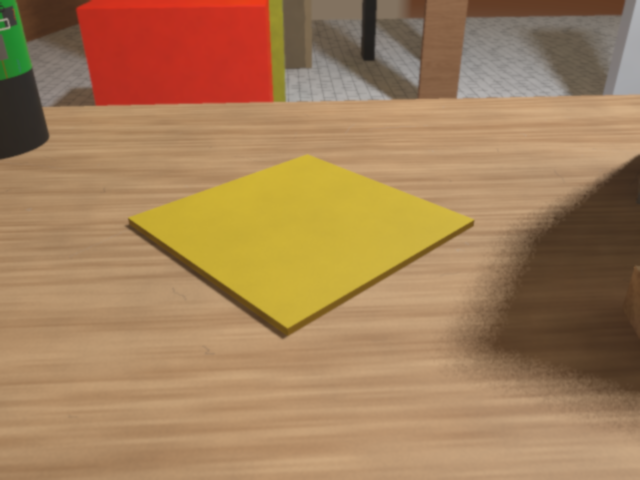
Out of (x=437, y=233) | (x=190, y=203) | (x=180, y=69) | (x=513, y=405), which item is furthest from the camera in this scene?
(x=180, y=69)

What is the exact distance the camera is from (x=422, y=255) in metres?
0.22

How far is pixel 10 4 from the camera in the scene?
29.0 cm

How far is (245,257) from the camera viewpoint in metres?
0.21

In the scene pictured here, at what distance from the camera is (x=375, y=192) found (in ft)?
0.85

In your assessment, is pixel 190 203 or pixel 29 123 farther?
pixel 29 123

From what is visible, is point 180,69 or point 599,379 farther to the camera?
point 180,69

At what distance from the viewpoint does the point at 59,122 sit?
1.172 feet

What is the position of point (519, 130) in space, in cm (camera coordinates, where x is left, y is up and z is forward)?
(-11.8, 6.5, 34.0)

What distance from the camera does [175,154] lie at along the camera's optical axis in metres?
0.31

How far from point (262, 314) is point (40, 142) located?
0.685 ft

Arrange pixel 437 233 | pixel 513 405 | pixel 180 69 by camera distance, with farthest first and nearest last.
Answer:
pixel 180 69 > pixel 437 233 > pixel 513 405

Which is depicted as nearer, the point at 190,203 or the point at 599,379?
the point at 599,379

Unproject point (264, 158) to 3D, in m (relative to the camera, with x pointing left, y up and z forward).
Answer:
(0.029, 0.043, 0.304)

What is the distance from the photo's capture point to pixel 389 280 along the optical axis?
0.669ft

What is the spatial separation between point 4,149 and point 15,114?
0.02 metres

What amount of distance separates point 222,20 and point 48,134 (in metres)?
1.66

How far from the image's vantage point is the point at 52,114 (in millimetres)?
371

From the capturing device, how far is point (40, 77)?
299.2 cm

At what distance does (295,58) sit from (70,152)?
2.93m

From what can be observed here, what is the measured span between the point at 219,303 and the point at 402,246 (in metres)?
0.07

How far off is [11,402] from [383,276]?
0.394 feet

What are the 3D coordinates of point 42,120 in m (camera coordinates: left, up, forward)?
(0.156, 0.067, 0.323)
